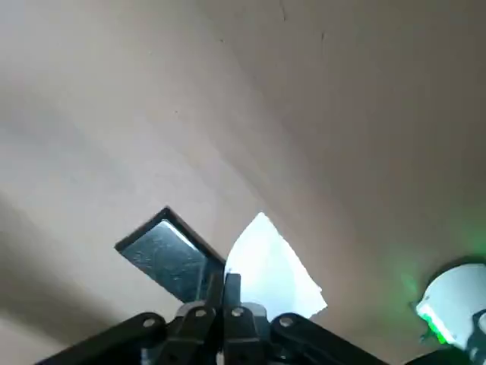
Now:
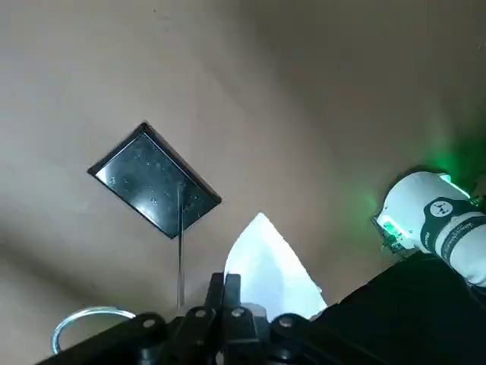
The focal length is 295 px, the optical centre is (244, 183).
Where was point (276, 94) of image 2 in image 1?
[301, 185]
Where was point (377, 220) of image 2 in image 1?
[416, 307]
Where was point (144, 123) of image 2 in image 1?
[166, 208]
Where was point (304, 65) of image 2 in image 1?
[333, 157]
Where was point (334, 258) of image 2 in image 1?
[364, 338]
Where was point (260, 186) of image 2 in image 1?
hidden
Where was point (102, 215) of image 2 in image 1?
[128, 283]
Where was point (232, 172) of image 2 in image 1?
hidden
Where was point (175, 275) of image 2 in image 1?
hidden
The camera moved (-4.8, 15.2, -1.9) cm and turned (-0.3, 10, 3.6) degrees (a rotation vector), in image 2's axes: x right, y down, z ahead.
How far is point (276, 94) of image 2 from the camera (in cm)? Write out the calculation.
Same point in image 1: (301, 185)
Lens distortion: small
With the camera's turn undone = (301, 185) rotated by (0.3, -10, -3.6) degrees = (249, 182)
Shift in y = 182 - 94 = 88 px
Pixels from centre = 182 - 183 = -1 px
Depth = (focal length * move down - pixels from centre * move ahead) / shift = (295 * 15.2 - (-1) * (-1.9)) / 88 = (4484 - 1.9) / 88 = 4482.1 / 88 = 50.9 cm
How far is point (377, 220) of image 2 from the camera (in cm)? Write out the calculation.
Same point in image 1: (416, 307)
Lens distortion: small
With the camera's turn undone = (416, 307) rotated by (0.3, -10, -3.6) degrees = (359, 287)
Shift in y = 287 - 220 = 67 px
Pixels from centre = 287 - 183 = 104 px
Depth = (focal length * move down - pixels from centre * move ahead) / shift = (295 * 15.2 - 104 * (-1.9)) / 67 = (4484 - (-197.6)) / 67 = 4681.6 / 67 = 69.9 cm
